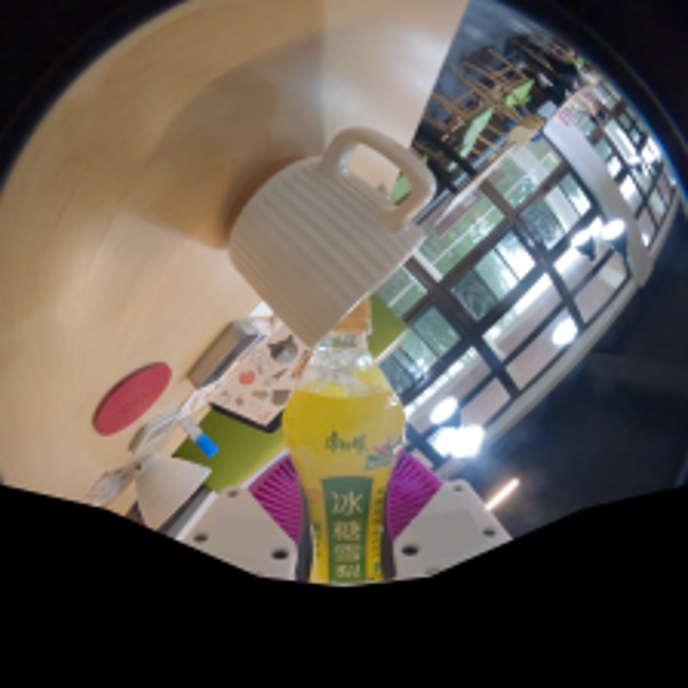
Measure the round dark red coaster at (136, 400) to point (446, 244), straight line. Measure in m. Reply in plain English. They're about 3.06 metres apart.
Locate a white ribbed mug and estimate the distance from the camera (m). (317, 225), 0.11 metres
